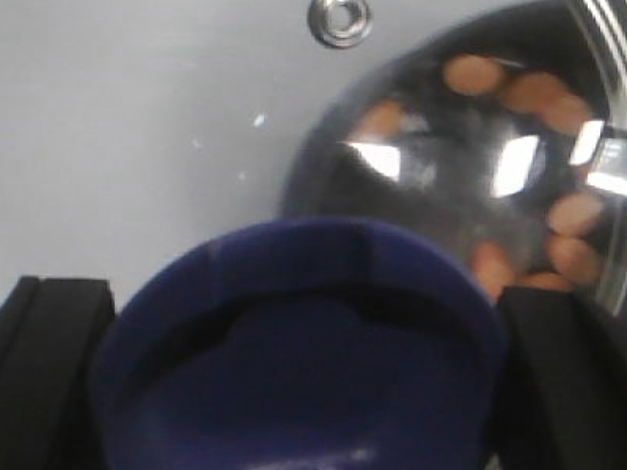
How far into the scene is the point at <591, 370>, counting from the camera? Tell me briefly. Depth: 94 mm.
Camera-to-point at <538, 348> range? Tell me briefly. 98 mm.
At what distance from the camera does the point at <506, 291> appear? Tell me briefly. Somewhere near 109 mm.
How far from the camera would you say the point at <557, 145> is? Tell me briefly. 326 mm.
